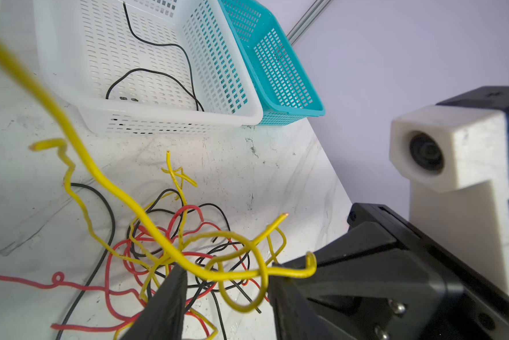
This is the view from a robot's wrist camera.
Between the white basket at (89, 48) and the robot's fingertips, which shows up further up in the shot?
the white basket at (89, 48)
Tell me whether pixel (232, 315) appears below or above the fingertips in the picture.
below
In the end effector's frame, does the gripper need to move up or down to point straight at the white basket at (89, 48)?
up
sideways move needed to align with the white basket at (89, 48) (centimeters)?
left: 20.8
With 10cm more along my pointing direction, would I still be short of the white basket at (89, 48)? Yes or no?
yes
